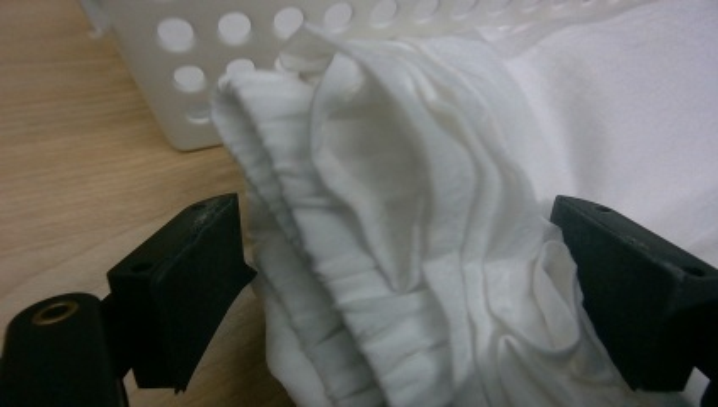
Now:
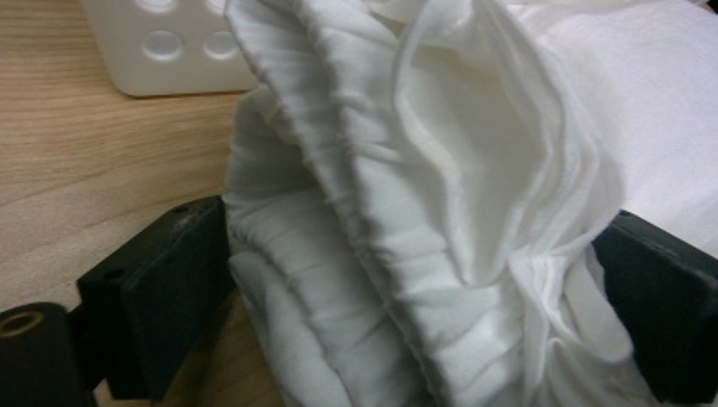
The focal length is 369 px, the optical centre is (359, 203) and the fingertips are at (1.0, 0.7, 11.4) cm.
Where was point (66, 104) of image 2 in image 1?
[139, 162]
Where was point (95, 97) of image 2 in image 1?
[158, 154]
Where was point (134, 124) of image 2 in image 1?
[186, 173]
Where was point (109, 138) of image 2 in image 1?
[168, 186]
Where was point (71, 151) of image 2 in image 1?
[143, 199]
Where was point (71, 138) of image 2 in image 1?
[142, 189]
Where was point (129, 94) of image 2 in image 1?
[181, 149]
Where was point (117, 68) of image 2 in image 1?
[170, 133]
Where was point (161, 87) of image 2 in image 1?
[204, 142]
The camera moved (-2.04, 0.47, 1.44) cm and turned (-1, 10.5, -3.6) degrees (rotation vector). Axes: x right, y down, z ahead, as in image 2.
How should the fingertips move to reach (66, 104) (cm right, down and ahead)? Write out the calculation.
Same point in image 1: (139, 162)
Lens distortion: small
Without the rotation = (139, 162) rotated by (1, -10.5, 3.6) degrees = (38, 131)
Disparity in x = 38 - 66 = -28 px
Pixels from centre = 38 - 359 = -321 px
Depth = (focal length * move right - pixels from centre * move ahead) / disparity = (369 * (-2.04) - (-321) * 1.44) / (-28) = (-752.76 - (-462.24)) / (-28) = -290.52 / (-28) = 10.4 cm
Right of the camera = (x - centre x) * depth / focal length = (66 - 359) * 10.4 / 369 = -8.3 cm
Down from the camera = (y - centre y) * depth / focal length = (104 - 203) * 10.4 / 369 = -2.8 cm
Offset = (right, down, depth) - fingertips = (-8.3, -2.8, 10.4) - (1.0, 0.7, 11.4) = (-9.3, -3.5, -1.0) cm
Would the fingertips close on that exact spot? no
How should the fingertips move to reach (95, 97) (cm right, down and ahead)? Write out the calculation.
Same point in image 1: (158, 154)
Lens distortion: small
Without the rotation = (158, 154) rotated by (1, -10.5, 3.6) degrees = (63, 124)
Disparity in x = 63 - 95 = -32 px
Pixels from centre = 63 - 359 = -296 px
Depth = (focal length * move right - pixels from centre * move ahead) / disparity = (369 * (-2.04) - (-296) * 1.44) / (-32) = (-752.76 - (-426.24)) / (-32) = -326.52 / (-32) = 10.2 cm
Right of the camera = (x - centre x) * depth / focal length = (95 - 359) * 10.2 / 369 = -7.3 cm
Down from the camera = (y - centre y) * depth / focal length = (97 - 203) * 10.2 / 369 = -2.9 cm
Offset = (right, down, depth) - fingertips = (-7.3, -2.9, 10.2) - (1.0, 0.7, 11.4) = (-8.3, -3.6, -1.2) cm
Would the fingertips close on that exact spot? no
